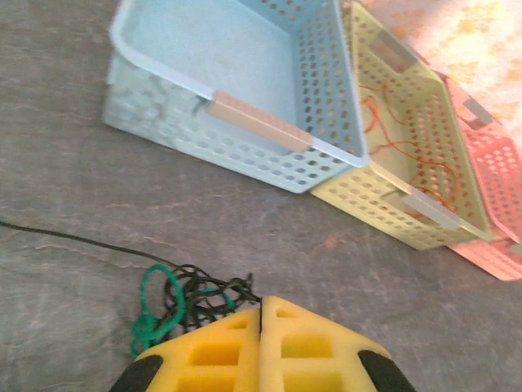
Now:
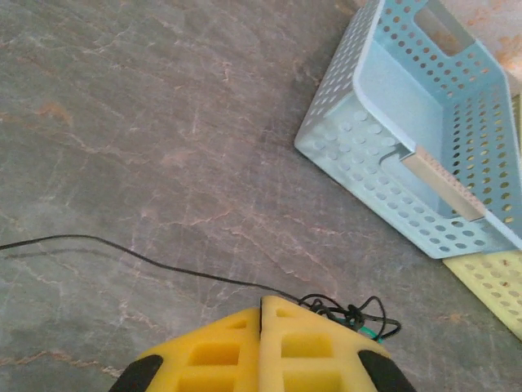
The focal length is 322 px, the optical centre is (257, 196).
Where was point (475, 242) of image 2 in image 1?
[322, 169]
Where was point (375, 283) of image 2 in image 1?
[237, 240]
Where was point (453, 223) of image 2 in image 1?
[294, 157]
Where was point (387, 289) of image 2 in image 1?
[253, 241]
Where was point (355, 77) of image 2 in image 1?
[114, 33]
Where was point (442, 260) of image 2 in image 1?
[308, 192]
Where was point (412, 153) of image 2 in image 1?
[212, 101]
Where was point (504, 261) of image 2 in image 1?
[356, 177]
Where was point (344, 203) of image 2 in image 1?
[185, 168]
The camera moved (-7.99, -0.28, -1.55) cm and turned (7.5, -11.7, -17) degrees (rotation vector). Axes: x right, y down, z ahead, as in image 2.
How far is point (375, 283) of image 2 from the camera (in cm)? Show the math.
In image 1: (237, 240)
Lens distortion: small
Corrected for the turn = (237, 240) rotated by (-7.5, 11.7, 17) degrees = (284, 286)
Parallax in x = 284 - 375 = -91 px
Pixels from centre = 284 - 257 = 27 px
Depth = (focal length * move right - pixels from centre * move ahead) / parallax = (322 * (-7.99) - 27 * (-1.55)) / (-91) = (-2572.78 - (-41.85)) / (-91) = -2530.93 / (-91) = 27.8 cm
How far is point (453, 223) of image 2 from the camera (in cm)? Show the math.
In image 1: (294, 157)
Lens distortion: small
Corrected for the turn = (294, 157) rotated by (-7.5, 11.7, 17) degrees = (366, 221)
Parallax in x = 366 - 453 = -87 px
Pixels from centre = 366 - 257 = 109 px
Depth = (focal length * move right - pixels from centre * move ahead) / parallax = (322 * (-7.99) - 109 * (-1.55)) / (-87) = (-2572.78 - (-168.95)) / (-87) = -2403.83 / (-87) = 27.6 cm
